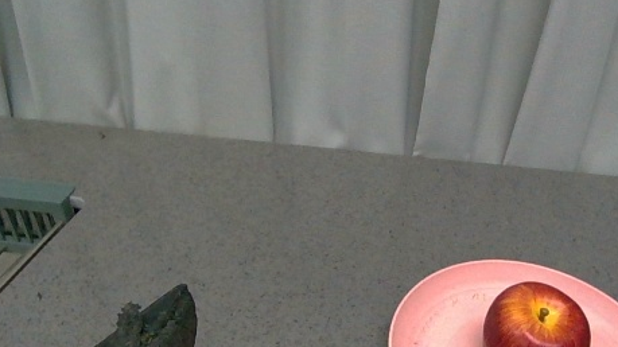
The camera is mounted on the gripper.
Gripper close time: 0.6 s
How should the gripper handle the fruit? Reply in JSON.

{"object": "apple", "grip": "gentle, around the sides", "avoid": "squeezing hard or tipping the plate"}

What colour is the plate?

Light pink

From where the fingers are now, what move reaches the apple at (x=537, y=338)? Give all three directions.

Right: 4 inches, down: 8 inches, forward: 8 inches

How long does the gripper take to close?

The gripper takes 0.6 s to close.

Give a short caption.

Fruit on a plate, grey countertop

